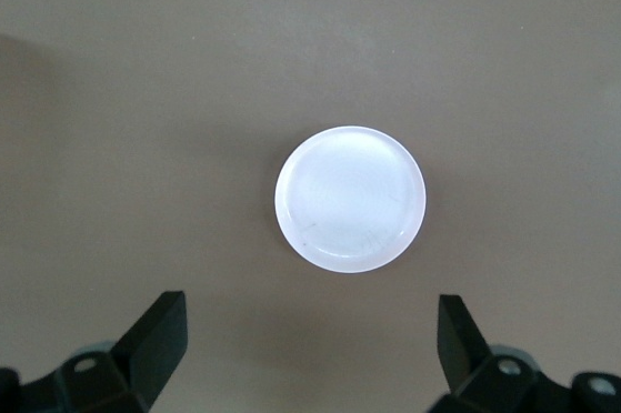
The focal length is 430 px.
Prompt: Relative to the gripper, is the white plate at pixel [350, 191] on the left? Answer in JSON.
Response: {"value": false}

Prompt: How far to go forward till I'm level with the white plate at pixel [350, 191]? [centimetres] Answer in JSON.
Response: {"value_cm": 37.4}

